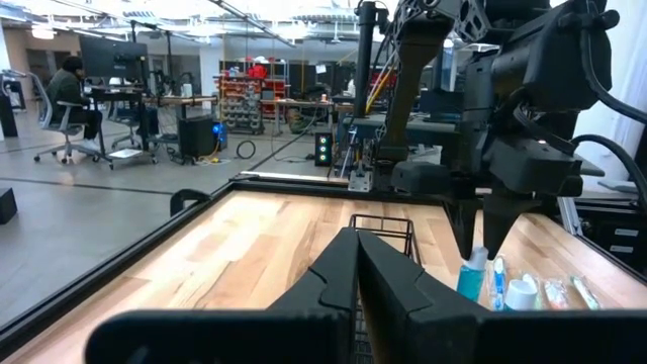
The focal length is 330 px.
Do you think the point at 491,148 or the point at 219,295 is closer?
the point at 491,148

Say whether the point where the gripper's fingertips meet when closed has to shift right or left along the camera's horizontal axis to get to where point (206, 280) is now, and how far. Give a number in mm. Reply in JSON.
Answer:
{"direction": "left", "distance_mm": 179}

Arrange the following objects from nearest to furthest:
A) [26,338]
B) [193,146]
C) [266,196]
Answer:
[26,338]
[266,196]
[193,146]

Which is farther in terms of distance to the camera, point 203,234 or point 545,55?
point 203,234

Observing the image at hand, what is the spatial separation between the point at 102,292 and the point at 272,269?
8.77 inches

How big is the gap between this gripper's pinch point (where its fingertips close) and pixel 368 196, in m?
0.679

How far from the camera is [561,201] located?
2.182 feet

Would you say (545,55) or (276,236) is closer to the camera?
(545,55)

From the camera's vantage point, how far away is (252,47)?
14.115 ft

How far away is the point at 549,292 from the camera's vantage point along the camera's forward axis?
44.2 cm

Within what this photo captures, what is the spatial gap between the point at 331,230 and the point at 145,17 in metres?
4.622

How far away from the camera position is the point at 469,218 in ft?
1.127

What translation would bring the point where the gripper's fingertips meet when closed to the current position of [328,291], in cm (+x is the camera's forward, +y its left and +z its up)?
(-4.5, 1.0, -0.2)

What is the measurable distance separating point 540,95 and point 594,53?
0.148 feet

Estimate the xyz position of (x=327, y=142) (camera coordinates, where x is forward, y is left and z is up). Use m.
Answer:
(3.240, -0.006, 0.423)

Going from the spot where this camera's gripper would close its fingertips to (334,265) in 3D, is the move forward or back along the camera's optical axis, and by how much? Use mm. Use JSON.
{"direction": "back", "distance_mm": 33}

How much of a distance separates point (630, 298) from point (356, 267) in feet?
1.819

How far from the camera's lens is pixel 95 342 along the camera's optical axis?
36 millimetres

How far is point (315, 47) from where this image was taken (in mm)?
4336

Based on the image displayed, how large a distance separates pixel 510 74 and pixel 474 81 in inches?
1.93

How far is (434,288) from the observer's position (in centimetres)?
6.6

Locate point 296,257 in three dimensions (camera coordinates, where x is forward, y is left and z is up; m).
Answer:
(0.521, 0.047, -0.115)

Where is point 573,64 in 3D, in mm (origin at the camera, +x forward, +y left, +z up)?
(235, -180, 88)

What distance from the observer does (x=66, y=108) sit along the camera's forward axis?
2.950 m

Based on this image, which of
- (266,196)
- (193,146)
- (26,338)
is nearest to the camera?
(26,338)

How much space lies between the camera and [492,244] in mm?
365

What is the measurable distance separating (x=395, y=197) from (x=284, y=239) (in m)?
0.316
